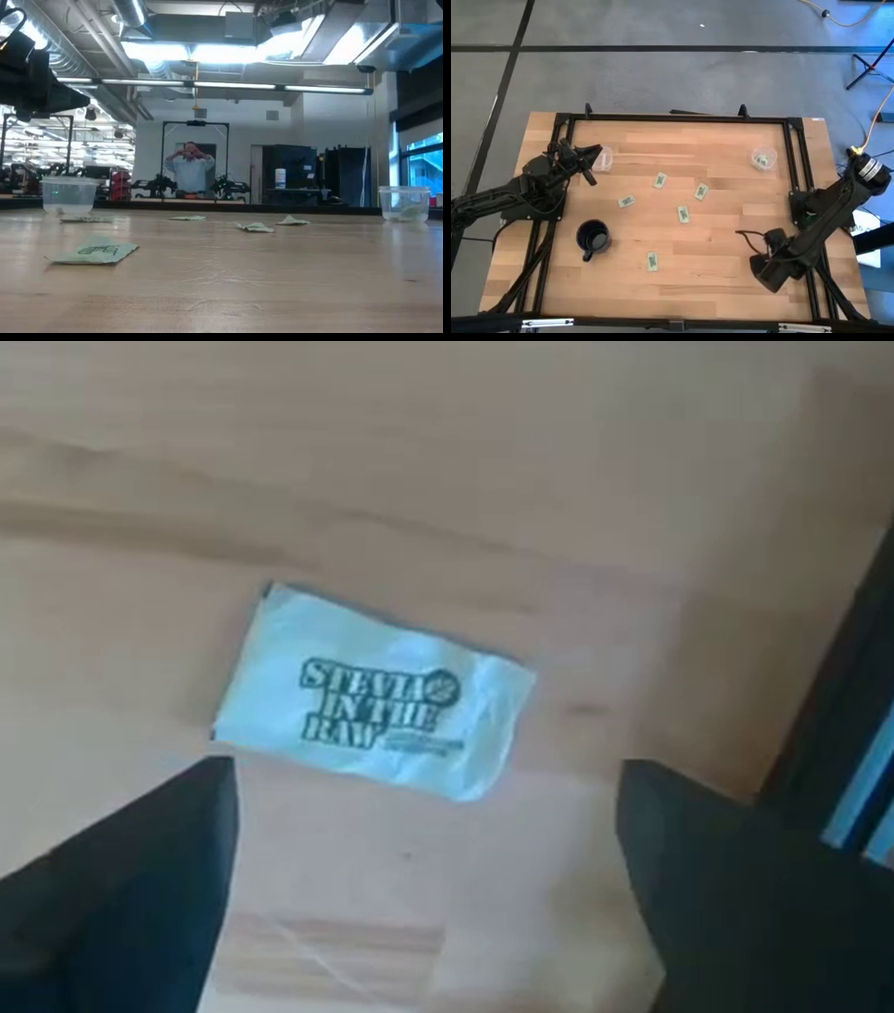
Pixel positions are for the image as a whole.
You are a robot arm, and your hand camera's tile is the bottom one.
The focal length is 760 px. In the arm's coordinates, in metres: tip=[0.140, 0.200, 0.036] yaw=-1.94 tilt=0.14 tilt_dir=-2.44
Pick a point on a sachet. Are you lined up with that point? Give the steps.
Sachet: at (372, 725)
Spot straight below the gripper: (397, 668)
Gap right in the image ≈ -0.005 m
Gap up in the image ≈ -0.012 m
Image right, in the arm's axes = (cos(yaw), sin(yaw)) = (cos(-1.94), sin(-1.94)) = (-0.361, -0.933)
Image up, in the arm's axes = (-sin(yaw), cos(yaw)) = (0.933, -0.361)
Move = gap right × image right + gap up × image up = -0.005 × (-0.361, -0.933) + (-0.012) × (0.933, -0.361) = (-0.009, 0.009) m
Target = tip + move = (0.140, 0.200) + (-0.009, 0.009) = (0.131, 0.209) m
Distance to move = √((-0.009)² + 0.009²) = 0.013 m
Lined up (within 0.02 m)? 0.013 < 0.02, so yes
